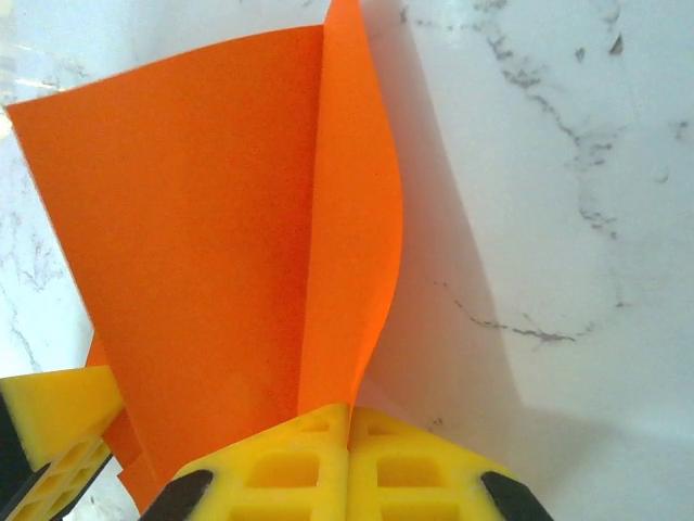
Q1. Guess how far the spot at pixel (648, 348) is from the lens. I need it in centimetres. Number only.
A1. 6.8

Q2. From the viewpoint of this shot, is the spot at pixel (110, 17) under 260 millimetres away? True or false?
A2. true

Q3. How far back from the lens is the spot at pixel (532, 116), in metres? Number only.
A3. 0.076

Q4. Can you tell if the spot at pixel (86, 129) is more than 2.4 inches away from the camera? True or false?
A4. true

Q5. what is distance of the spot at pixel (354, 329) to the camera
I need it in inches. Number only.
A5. 3.8

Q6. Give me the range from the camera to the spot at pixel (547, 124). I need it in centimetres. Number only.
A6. 7.5

